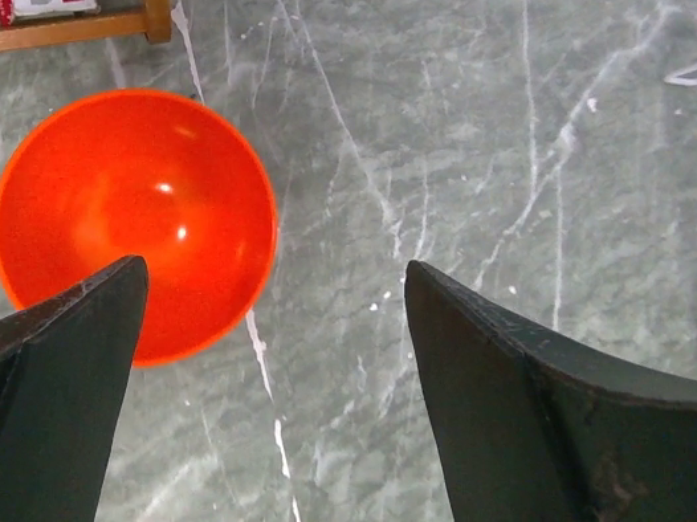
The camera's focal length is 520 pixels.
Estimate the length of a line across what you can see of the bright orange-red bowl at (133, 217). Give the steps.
True span ≈ 11.2 cm
Opposite edges: (10, 158), (264, 282)
Apparent span = √((264 − 10)² + (282 − 158)²) = 283 px
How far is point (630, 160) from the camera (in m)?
0.350
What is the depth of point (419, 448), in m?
0.291
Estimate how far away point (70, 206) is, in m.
0.226
